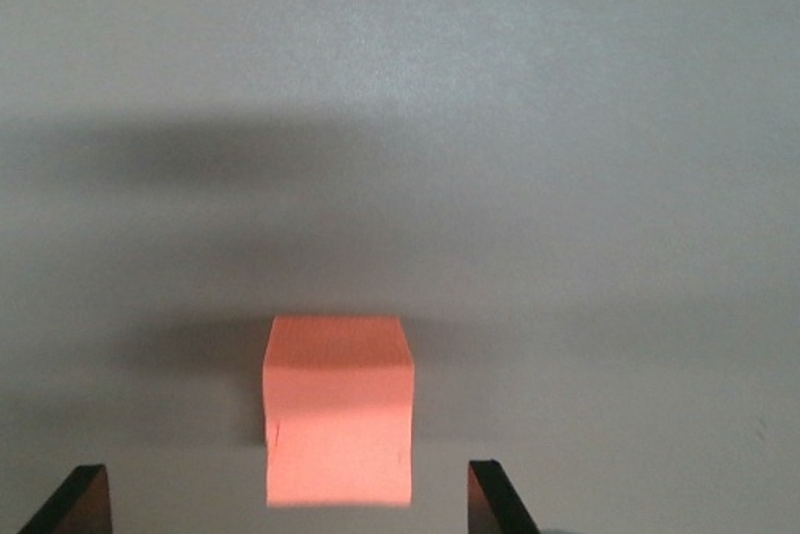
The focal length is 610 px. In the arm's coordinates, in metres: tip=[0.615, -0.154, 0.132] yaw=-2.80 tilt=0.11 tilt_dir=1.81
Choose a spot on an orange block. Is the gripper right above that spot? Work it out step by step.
Orange block: pixel (337, 374)
Spot straight below the gripper: (302, 361)
Gap right in the picture ≈ 0.014 m
Gap up in the picture ≈ -0.003 m
Picture right, in the arm's axes = (cos(yaw), sin(yaw)) = (cos(-2.80), sin(-2.80)) = (-0.942, -0.335)
Picture up, in the arm's axes = (-sin(yaw), cos(yaw)) = (0.335, -0.942)
Move = gap right × picture right + gap up × picture up = 0.014 × (-0.942, -0.335) + (-0.003) × (0.335, -0.942) = (-0.014, -0.002) m
Goal = tip + move = (0.615, -0.154) + (-0.014, -0.002) = (0.601, -0.156) m
Distance to move = √((-0.014)² + (-0.002)²) = 0.014 m
Lined up (within 0.02 m)? 0.014 < 0.02, so yes
